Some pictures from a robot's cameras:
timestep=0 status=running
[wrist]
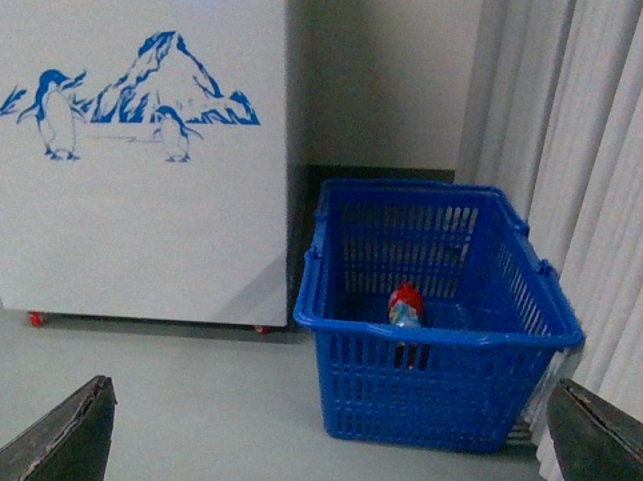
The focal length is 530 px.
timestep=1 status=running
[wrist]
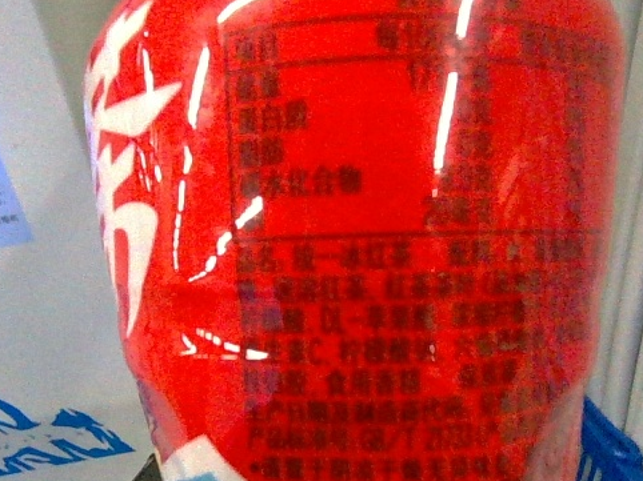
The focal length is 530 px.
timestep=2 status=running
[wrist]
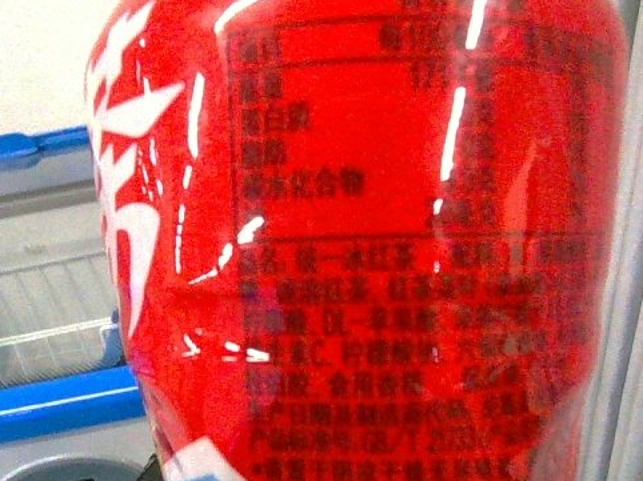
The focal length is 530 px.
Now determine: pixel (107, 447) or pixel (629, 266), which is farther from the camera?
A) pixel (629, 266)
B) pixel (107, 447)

A

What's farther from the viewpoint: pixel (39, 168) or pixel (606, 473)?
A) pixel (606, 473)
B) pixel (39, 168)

B

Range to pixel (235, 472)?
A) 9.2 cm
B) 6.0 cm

B

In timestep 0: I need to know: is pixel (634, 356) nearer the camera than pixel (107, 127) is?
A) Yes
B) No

A

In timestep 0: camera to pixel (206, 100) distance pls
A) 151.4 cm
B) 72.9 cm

B

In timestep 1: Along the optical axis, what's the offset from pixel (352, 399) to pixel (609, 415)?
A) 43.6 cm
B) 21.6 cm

A

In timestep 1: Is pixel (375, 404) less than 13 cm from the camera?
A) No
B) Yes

B

